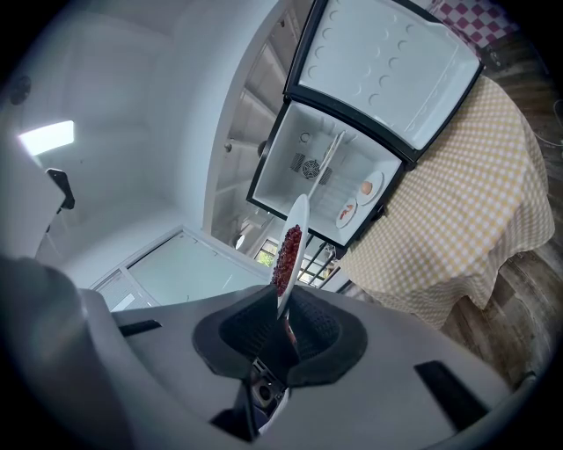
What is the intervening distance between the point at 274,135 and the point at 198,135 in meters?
1.48

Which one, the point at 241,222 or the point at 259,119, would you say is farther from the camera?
the point at 241,222

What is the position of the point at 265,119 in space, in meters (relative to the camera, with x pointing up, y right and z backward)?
(3.425, -0.593, -3.835)

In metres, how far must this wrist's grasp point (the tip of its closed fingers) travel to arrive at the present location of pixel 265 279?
1.66

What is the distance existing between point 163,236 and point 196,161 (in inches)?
42.42

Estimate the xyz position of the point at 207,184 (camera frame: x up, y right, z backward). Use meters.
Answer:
(0.457, -0.943, -1.503)

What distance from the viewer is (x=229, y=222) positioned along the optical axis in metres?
4.62

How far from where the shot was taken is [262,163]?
452 mm

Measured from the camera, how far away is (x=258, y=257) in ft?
15.57

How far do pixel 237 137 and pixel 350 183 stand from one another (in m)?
3.90

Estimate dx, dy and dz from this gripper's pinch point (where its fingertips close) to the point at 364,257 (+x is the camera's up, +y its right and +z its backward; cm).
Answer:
(-8.1, 30.1, -32.1)

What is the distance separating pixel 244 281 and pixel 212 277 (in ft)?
1.26

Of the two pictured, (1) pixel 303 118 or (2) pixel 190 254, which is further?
(2) pixel 190 254

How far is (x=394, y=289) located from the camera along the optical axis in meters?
0.25

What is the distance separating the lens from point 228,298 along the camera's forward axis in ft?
0.25

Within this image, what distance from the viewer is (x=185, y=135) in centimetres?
131.1

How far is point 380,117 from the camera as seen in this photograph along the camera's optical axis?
0.835ft

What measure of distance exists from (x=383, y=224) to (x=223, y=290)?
5.053 ft

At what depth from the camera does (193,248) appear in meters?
1.55

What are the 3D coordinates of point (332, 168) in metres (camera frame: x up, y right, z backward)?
(0.248, 0.232, -0.585)

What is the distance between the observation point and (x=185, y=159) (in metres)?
1.46

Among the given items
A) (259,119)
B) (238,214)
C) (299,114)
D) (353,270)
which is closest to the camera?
(299,114)

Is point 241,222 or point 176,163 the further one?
point 241,222

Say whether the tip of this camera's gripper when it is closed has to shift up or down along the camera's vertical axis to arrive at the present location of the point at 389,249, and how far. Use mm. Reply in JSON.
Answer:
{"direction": "down", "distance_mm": 31}

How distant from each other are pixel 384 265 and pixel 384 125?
0.40 metres

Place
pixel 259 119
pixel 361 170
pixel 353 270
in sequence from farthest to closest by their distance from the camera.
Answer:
pixel 259 119 → pixel 361 170 → pixel 353 270

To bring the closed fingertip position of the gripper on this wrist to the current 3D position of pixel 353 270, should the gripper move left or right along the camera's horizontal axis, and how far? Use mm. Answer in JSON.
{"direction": "right", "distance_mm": 276}
